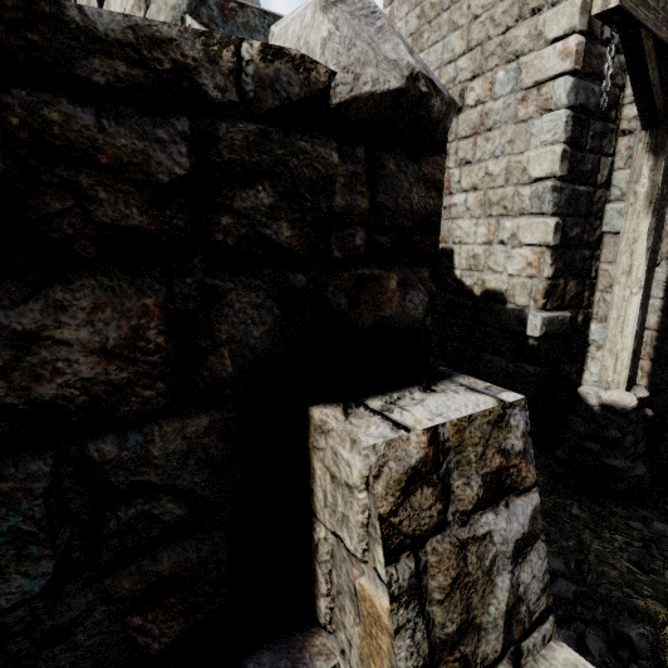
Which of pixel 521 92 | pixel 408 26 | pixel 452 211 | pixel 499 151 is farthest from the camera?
pixel 408 26

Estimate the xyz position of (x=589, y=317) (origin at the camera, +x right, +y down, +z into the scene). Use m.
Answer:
(3.79, -0.26, 5.71)

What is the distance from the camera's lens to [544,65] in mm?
4811

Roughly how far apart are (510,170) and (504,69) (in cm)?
140

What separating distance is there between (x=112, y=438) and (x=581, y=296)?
6076 millimetres

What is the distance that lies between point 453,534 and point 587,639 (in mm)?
2078

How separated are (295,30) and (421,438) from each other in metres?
1.57

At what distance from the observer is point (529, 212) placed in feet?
17.1

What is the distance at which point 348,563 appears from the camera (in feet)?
4.58

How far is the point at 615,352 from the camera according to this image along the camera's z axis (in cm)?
420

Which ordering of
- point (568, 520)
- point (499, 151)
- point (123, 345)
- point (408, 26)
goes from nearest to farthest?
point (123, 345) < point (568, 520) < point (499, 151) < point (408, 26)

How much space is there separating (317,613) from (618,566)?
2913 mm

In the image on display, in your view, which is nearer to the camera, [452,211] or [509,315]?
[509,315]

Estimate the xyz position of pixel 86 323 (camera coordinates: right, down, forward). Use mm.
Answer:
(-689, -32, 1169)

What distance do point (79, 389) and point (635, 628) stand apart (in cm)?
344

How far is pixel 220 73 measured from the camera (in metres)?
1.21

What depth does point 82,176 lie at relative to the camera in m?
1.09

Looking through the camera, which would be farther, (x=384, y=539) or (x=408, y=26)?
(x=408, y=26)

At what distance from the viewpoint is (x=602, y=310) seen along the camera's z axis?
5.57 m

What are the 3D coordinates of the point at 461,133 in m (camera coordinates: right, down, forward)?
(2.08, -3.24, 6.30)

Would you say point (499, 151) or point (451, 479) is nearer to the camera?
point (451, 479)

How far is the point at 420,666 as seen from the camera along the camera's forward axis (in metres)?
1.27

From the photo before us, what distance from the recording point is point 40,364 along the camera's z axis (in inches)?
44.7
